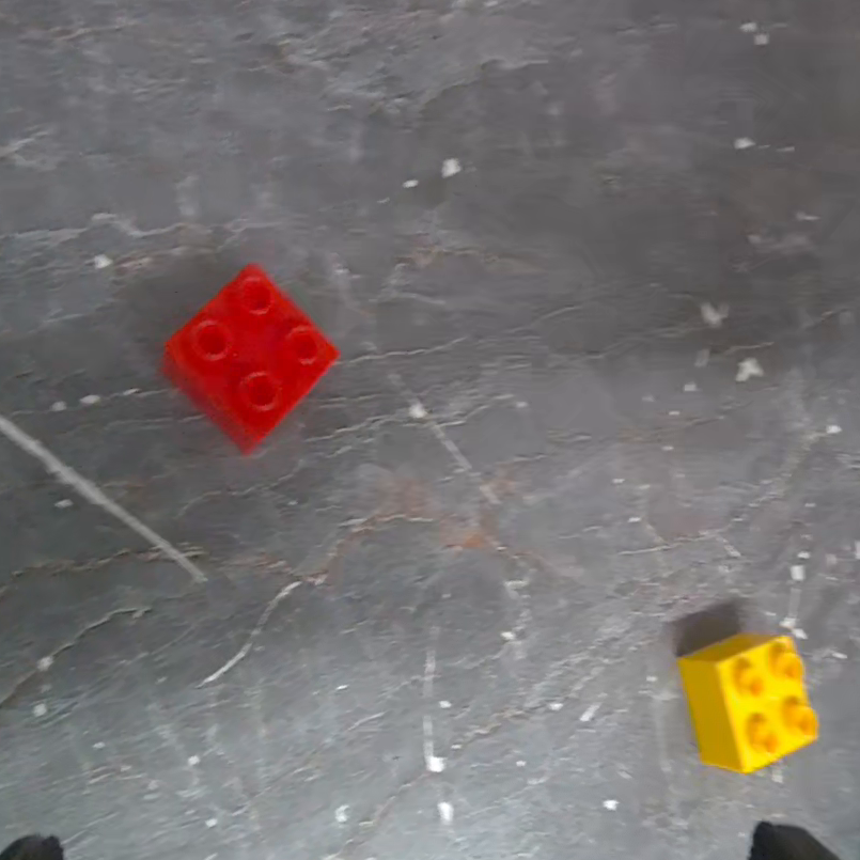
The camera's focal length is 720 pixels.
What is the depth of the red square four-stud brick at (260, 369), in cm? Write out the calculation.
True size ≈ 3.1 cm
Edges: (201, 310), (296, 405)
Size in pixels = √((296 − 201)² + (405 − 310)²) = 134 px
Depth = focal length × true size / size in pixels = 720 × 3.1 / 134 = 16.7 cm
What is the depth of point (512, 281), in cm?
23.4
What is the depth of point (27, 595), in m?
0.167
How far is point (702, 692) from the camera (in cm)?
22.7
